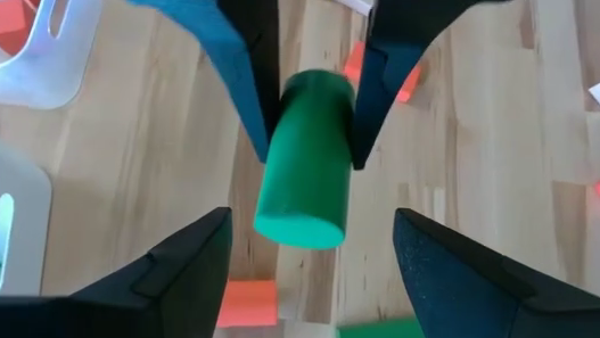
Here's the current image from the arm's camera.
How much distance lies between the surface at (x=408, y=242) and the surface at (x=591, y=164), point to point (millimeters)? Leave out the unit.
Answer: 328
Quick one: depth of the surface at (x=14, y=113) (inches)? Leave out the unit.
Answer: 11.3
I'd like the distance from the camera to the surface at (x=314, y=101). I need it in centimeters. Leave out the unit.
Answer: 13.2
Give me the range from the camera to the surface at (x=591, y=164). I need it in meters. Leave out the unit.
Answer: 0.332
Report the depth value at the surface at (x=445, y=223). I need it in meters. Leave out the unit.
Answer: 0.305
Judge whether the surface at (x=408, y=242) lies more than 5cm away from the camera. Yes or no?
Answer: Yes.
